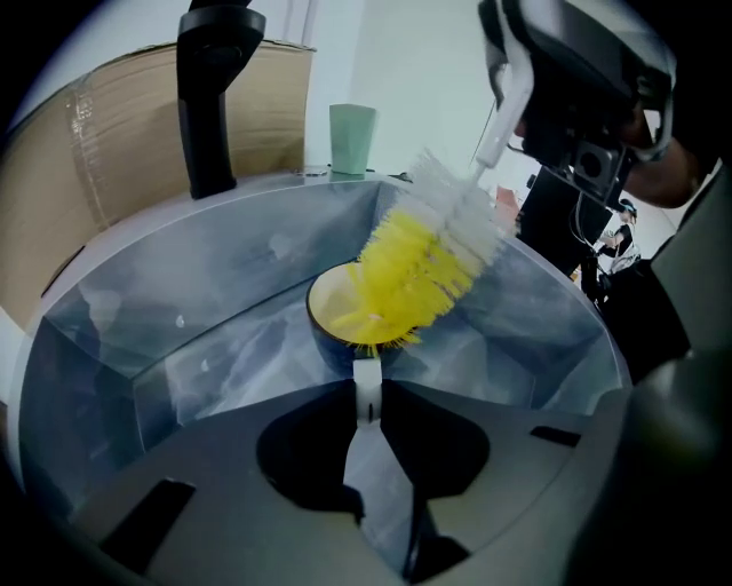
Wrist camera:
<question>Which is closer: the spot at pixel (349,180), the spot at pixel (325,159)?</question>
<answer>spot at pixel (349,180)</answer>
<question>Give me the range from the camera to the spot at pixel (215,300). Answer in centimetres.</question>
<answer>15</answer>
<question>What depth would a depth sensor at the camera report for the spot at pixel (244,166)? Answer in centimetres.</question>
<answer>18</answer>
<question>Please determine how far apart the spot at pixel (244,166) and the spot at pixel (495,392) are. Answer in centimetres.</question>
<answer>44</answer>
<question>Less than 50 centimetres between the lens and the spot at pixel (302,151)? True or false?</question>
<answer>True.</answer>
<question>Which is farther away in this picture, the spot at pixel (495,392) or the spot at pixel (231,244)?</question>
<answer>spot at pixel (495,392)</answer>
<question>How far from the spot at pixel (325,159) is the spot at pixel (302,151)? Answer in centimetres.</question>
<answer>5</answer>
